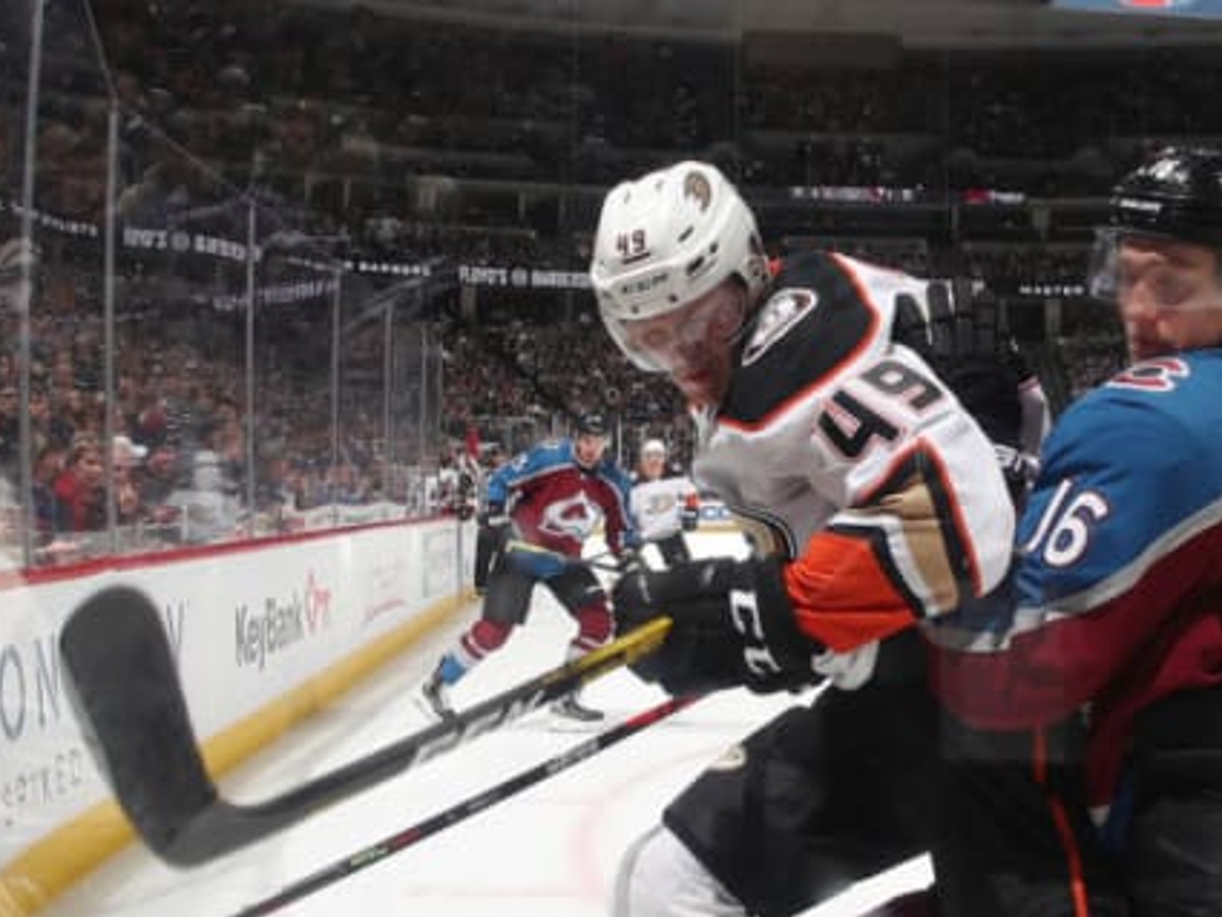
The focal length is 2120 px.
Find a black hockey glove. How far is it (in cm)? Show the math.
Pixel: (717, 625)
Edges: (613, 599), (818, 651)
Apparent size = sqrt((818 - 613)^2 + (651 - 599)^2) = 211 px
Actual size ≈ 28.3 cm
Distance from the camera = focal length * actual size / apparent size = 2120 * 28.3 / 211 = 284.3 cm
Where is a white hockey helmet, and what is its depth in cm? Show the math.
Pixel: (671, 245)
Edges: (599, 309), (737, 191)
Apparent size = sqrt((737 - 599)^2 + (309 - 191)^2) = 182 px
Actual size ≈ 25.8 cm
Distance from the camera = focal length * actual size / apparent size = 2120 * 25.8 / 182 = 300.5 cm
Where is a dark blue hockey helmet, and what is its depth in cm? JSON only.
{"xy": [1200, 211], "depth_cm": 255.7}
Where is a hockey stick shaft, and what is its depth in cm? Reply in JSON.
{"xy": [280, 898], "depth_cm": 322.7}
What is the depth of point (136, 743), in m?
2.511
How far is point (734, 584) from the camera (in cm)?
280.6
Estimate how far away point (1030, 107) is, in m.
3.277
